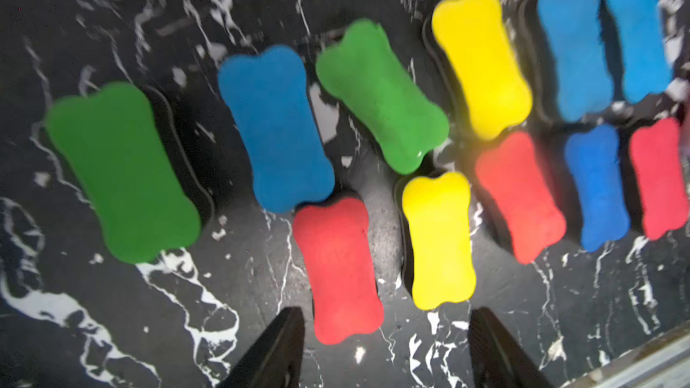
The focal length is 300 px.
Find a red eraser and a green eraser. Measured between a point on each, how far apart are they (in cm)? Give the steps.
Red eraser: pixel (330, 229), depth ≈ 15.0 cm
Green eraser: pixel (363, 76), depth ≈ 14.6 cm
Gap in the image plane ≈ 7.2 cm
Depth gap = 15.0 - 14.6 = 0.4 cm
Total distance = √(gap in the image plane² + depth gap²) = √(7.2² + 0.4²) = 7.2 cm
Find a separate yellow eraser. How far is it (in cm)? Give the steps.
Position in the image: (471, 37)
Edges: (454, 73), (512, 49)
Size in pixels = √((512 - 454)² + (73 - 49)²) = 63 px
Real size ≈ 3.5 cm
Depth = focal length × real size / size in pixels = 300 × 3.5 / 63 = 16.7 cm
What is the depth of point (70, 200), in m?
0.143
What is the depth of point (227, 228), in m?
0.159
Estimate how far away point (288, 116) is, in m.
0.142
